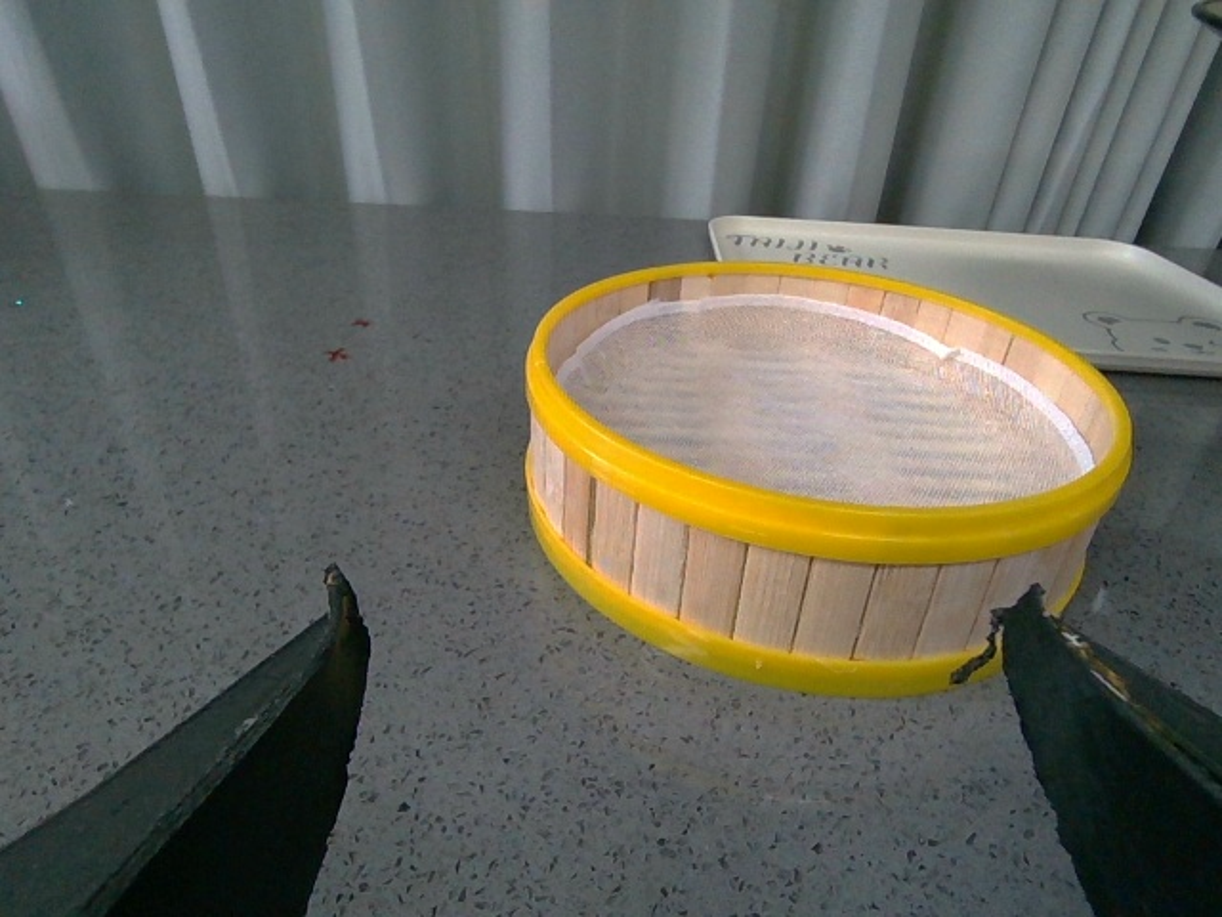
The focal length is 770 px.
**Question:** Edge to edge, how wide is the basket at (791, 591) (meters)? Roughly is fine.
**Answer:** 0.18 m.

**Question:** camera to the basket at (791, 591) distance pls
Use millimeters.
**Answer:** 216 mm.

